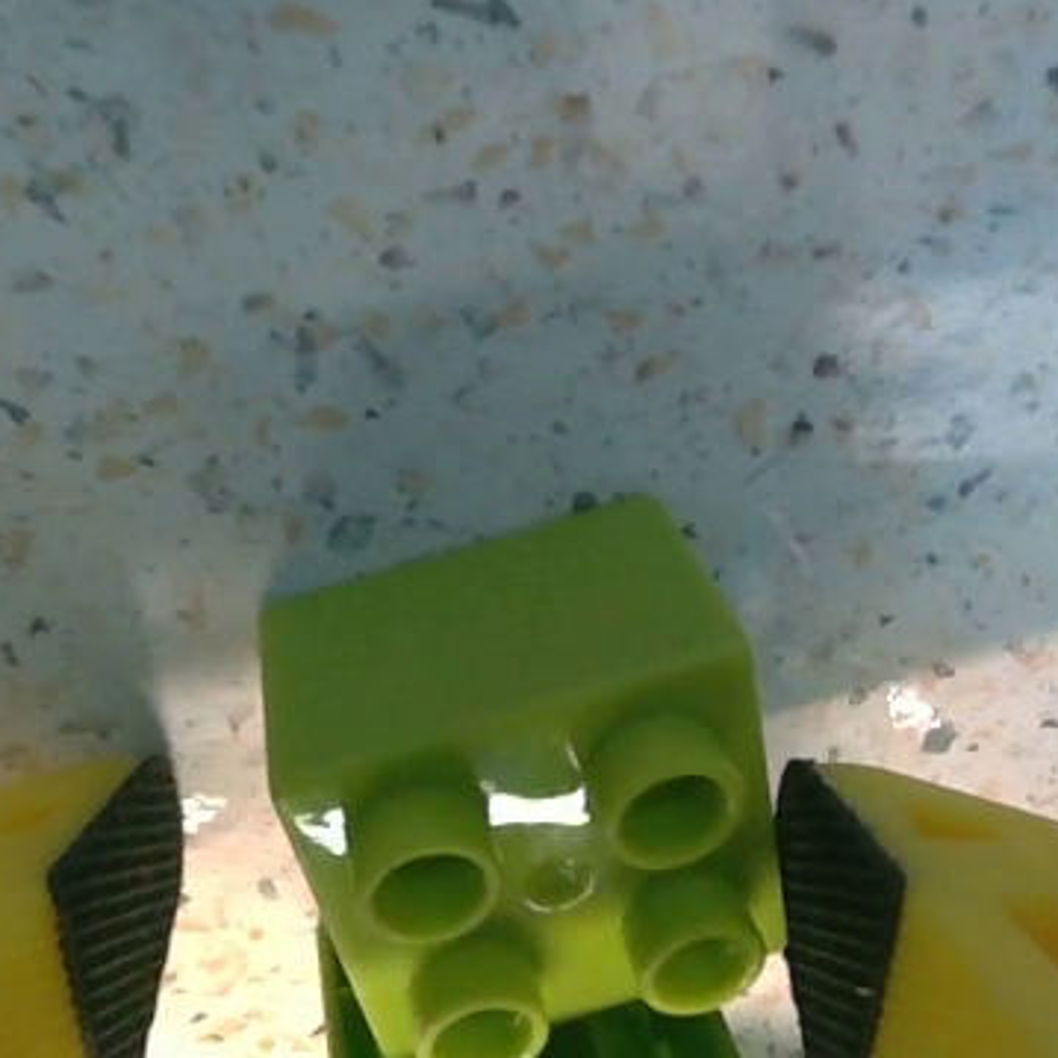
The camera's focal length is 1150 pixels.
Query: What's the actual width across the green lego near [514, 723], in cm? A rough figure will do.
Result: 3cm
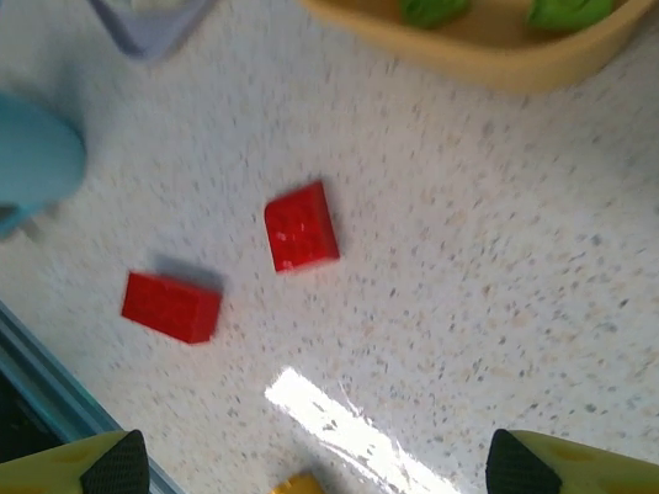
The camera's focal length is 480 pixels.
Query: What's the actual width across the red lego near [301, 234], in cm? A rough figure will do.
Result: 4cm
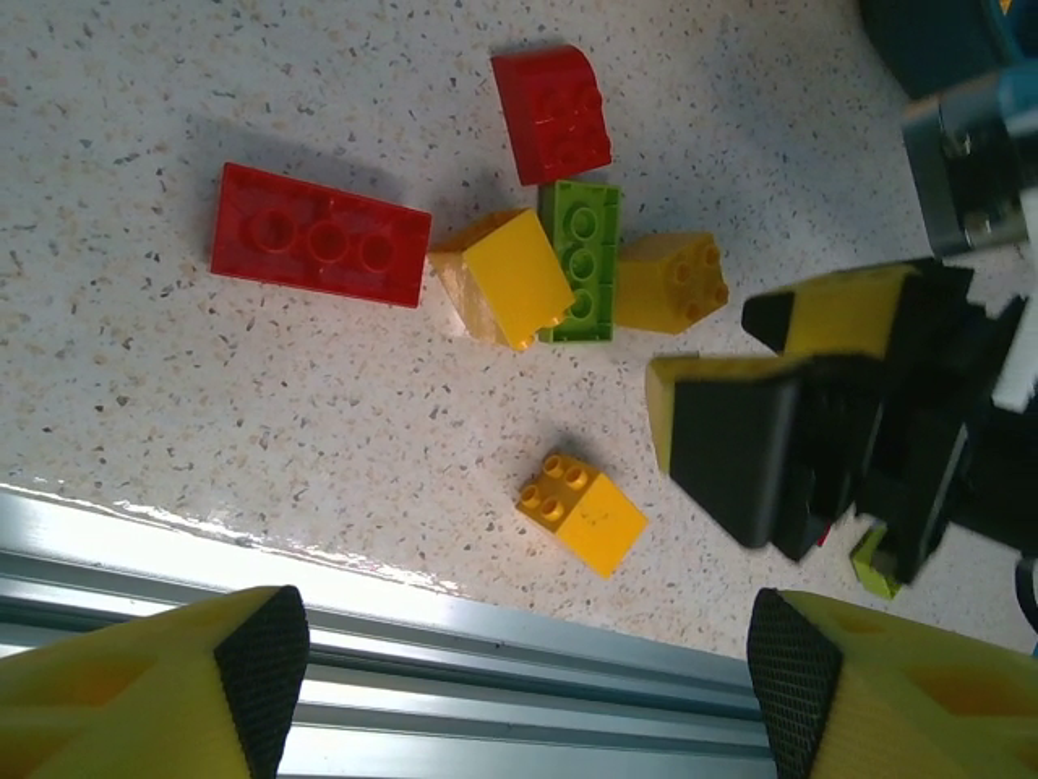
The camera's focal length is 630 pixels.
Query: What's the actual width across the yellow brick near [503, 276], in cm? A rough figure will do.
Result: 4cm
